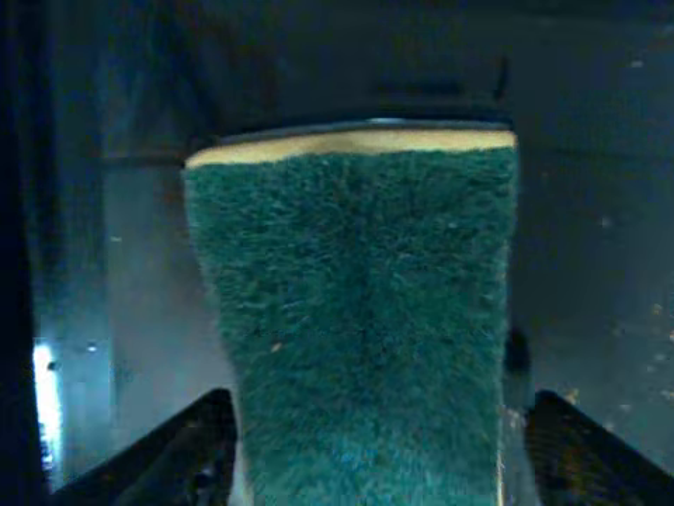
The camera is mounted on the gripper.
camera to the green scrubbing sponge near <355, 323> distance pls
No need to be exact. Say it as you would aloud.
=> eight centimetres
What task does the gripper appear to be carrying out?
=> The gripper appears to be grasping or handling a sponge, possibly to pick it up or to wipe a surface.
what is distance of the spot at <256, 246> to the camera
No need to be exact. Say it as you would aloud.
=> eight centimetres
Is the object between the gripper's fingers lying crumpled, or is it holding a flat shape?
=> It is holding a flat, uncrumpled shape.
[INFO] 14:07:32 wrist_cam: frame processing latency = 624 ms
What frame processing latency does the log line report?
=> The log line reports a frame processing latency of 624 ms.
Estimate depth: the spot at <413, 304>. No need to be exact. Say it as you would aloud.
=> eight centimetres
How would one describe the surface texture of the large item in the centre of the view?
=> Its surface is rough and fibrous, like a scouring pad.
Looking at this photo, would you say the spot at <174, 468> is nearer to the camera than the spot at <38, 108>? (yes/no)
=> yes
